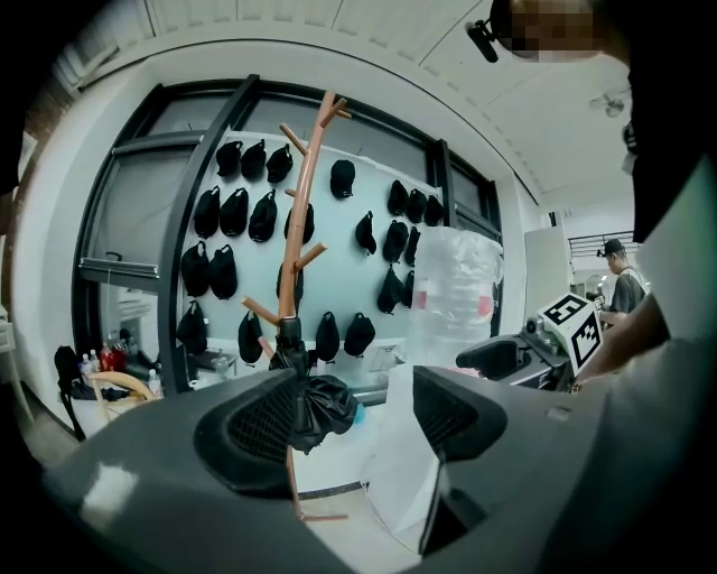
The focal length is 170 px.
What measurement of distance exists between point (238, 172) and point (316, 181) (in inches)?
18.17

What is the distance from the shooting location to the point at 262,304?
0.80m

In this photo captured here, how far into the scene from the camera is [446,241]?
0.47 m

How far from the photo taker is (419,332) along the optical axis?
508mm

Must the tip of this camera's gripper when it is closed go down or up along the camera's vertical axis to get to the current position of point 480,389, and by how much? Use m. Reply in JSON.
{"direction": "up", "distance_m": 0.017}

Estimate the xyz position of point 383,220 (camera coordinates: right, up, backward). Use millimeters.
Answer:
(161, 430, -1060)

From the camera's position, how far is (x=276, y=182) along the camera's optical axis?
772 mm

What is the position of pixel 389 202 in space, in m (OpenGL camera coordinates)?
(0.206, 0.570, -1.075)

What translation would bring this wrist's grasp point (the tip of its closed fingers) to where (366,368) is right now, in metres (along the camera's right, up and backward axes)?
(0.047, -0.531, -1.014)

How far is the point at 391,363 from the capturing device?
1338 millimetres

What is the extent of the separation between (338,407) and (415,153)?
73.36 inches

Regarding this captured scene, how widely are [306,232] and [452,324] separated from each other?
77.1cm

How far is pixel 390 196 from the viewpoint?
106.8 centimetres

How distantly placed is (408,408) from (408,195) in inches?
48.57

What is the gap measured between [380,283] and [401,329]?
0.35m

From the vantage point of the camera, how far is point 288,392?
3.27 inches

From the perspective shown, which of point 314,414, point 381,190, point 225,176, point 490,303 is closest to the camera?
point 314,414

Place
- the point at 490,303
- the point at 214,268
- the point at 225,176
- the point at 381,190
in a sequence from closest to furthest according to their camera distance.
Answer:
the point at 490,303, the point at 214,268, the point at 225,176, the point at 381,190

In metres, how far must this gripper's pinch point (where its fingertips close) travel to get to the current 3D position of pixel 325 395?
0.26

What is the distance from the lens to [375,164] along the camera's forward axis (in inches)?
40.82

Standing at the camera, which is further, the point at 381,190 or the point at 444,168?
the point at 444,168

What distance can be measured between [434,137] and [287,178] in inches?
56.49

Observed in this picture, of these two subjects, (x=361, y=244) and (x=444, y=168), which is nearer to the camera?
(x=361, y=244)

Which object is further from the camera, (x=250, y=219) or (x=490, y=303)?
(x=250, y=219)

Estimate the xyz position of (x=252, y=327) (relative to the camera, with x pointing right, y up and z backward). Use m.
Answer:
(-0.517, -0.205, -0.731)

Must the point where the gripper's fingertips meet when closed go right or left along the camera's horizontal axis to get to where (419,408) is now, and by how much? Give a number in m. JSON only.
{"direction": "right", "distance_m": 0.024}

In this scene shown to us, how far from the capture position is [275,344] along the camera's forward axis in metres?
0.81
